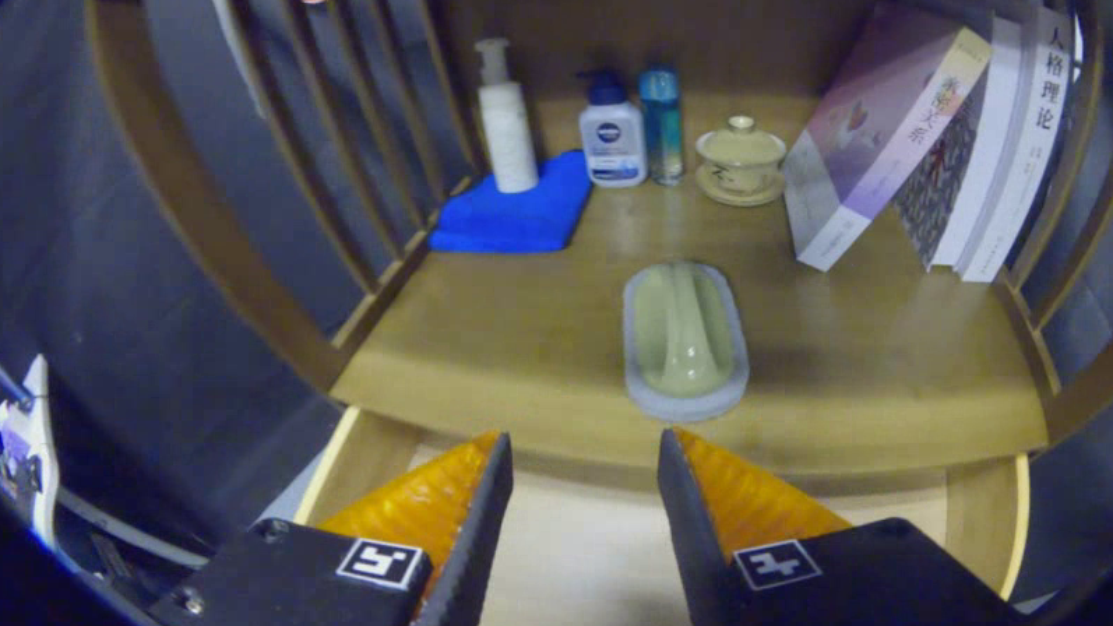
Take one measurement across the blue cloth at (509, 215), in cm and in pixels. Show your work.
Actual size ≈ 16.0 cm
Edge pixels: (430, 239), (588, 193)
Size in the image = sqrt((588 - 430)^2 + (239 - 193)^2) = 165 px
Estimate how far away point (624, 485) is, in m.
0.320
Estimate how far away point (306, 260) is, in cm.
100.3
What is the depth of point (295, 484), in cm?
86.2
